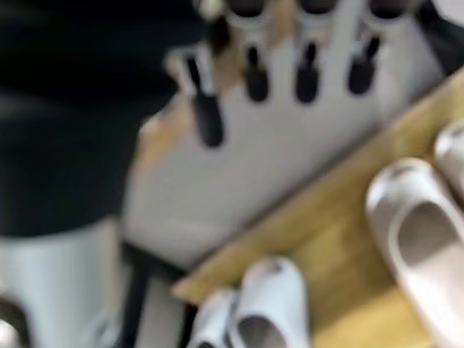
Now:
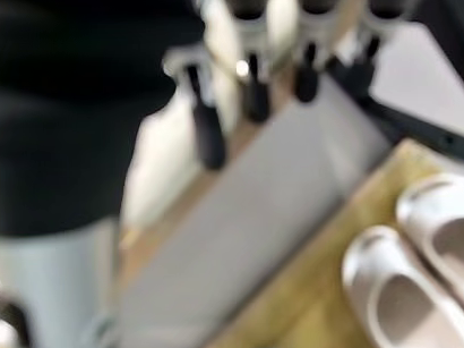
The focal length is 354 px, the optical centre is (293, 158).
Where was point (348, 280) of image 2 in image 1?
[371, 204]
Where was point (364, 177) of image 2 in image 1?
[407, 106]
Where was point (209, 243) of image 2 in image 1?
[240, 150]
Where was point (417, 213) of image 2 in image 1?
[457, 148]
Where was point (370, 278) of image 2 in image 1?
[396, 203]
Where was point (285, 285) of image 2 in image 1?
[308, 200]
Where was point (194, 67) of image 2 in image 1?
on the gripper
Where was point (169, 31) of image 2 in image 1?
on the gripper
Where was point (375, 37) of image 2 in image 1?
on the gripper
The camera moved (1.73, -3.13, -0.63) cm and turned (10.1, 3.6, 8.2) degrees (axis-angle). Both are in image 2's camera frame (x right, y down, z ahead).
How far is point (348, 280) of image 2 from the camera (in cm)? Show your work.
Match in image 1: (371, 204)
Lens distortion: small
Without the rotation = (371, 204) rotated by (-10.1, -3.6, -8.2) degrees = (361, 258)
Parallax in y = 258 - 280 = -22 px
Pixels from centre = 258 - 158 = 100 px
Depth = (focal length * move down - pixels from centre * move ahead) / parallax = (354 * (-3.13) - 100 * (-0.63)) / (-22) = (-1108.02 - (-63)) / (-22) = -1045.02 / (-22) = 47.5 cm
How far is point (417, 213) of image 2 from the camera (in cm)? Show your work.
Match in image 1: (457, 148)
Lens distortion: small
Without the rotation = (457, 148) rotated by (-10.1, -3.6, -8.2) degrees = (433, 189)
Parallax in y = 189 - 213 = -24 px
Pixels from centre = 189 - 158 = 31 px
Depth = (focal length * move down - pixels from centre * move ahead) / parallax = (354 * (-3.13) - 31 * (-0.63)) / (-24) = (-1108.02 - (-19.53)) / (-24) = -1088.49 / (-24) = 45.4 cm
